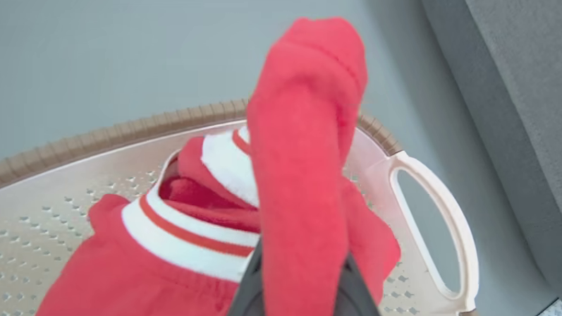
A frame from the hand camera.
### Where along the depth axis is the surface at x=67, y=169, counting from the camera? Roughly is fine.
196 millimeters.

### From where this photo was taken, how far away is the surface at x=450, y=308? Roughly is fine.
213 millimeters.

### How far away from the viewer does the surface at x=256, y=15 sit? Roughly is fine.
444 millimeters.

